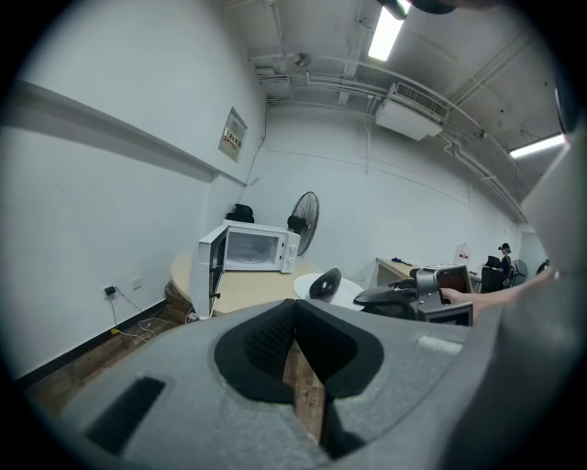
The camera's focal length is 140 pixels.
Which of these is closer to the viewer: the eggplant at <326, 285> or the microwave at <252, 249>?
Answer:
eggplant
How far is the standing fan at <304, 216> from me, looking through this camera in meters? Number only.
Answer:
1.68
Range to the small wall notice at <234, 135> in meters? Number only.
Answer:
1.43
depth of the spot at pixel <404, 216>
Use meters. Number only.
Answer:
1.95
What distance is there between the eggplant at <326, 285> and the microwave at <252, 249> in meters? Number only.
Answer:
0.84
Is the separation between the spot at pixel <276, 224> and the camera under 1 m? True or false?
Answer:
False
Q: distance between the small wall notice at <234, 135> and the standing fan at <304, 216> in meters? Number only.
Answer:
1.35
